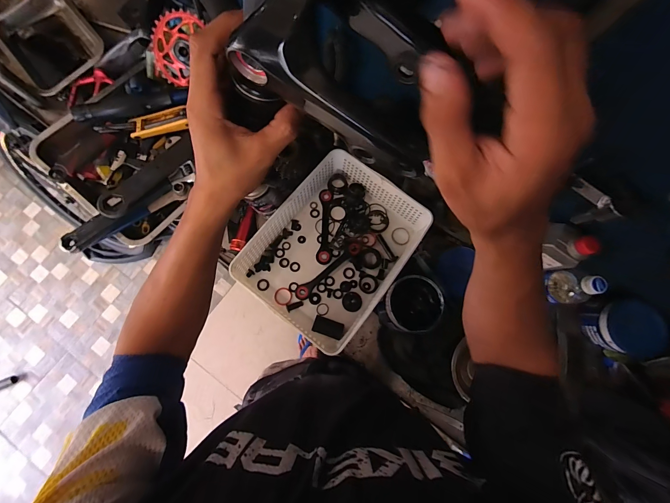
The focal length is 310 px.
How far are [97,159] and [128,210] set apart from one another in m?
0.15

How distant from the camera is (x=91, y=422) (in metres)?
0.27

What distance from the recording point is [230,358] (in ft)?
4.62

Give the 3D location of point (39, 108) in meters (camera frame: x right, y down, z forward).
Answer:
(-0.685, -0.331, 0.714)

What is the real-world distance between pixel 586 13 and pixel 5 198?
7.301 feet

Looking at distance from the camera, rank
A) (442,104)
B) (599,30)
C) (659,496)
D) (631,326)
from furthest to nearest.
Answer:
(631,326), (659,496), (599,30), (442,104)

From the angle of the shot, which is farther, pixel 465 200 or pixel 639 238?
pixel 639 238

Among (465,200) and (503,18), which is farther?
(465,200)

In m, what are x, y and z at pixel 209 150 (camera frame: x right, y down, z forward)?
(-0.104, -0.084, 0.255)

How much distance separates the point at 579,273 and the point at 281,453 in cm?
58.5

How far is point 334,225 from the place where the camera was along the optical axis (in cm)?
65.3

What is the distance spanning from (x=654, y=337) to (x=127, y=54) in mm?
1166

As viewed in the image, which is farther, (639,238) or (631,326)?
(631,326)

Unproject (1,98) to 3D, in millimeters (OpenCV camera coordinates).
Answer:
(-861, -395, 797)

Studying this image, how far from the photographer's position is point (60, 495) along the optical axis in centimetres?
22.4

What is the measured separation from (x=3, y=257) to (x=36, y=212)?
0.25 metres

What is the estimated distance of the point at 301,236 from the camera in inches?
25.30

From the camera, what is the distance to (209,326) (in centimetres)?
140.8

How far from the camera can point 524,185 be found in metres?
0.16

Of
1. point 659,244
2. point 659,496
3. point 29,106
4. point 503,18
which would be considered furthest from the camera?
point 29,106

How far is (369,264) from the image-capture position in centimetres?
62.5

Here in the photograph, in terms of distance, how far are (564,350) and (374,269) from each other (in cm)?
41.6

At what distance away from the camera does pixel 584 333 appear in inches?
24.80
